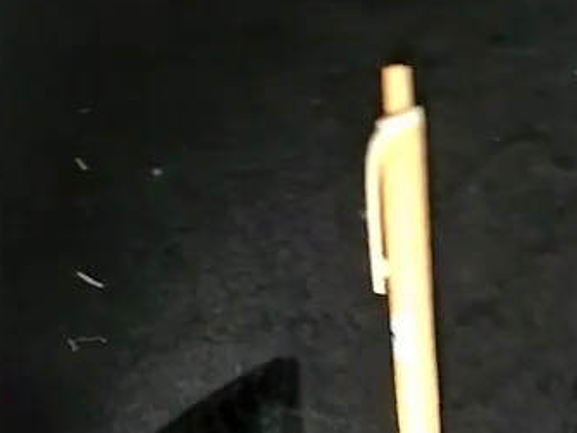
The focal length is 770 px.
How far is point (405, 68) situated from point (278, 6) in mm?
35

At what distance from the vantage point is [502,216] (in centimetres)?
20.9

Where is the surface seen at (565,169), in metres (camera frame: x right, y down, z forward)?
(0.075, -0.013, 0.207)

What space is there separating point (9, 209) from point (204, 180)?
5.0 centimetres

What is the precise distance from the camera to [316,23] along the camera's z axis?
195 mm

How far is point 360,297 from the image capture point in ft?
0.703

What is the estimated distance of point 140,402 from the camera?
22.3 cm

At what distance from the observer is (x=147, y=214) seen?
20.7 cm

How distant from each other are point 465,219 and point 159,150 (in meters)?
0.083

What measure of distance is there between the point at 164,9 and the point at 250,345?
0.091 m

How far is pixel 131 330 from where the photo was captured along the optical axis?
0.710 ft

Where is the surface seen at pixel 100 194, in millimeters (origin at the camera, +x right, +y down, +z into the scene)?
(-48, -6, 206)

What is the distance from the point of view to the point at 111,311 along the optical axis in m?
0.215

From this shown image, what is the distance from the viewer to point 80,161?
20.4cm
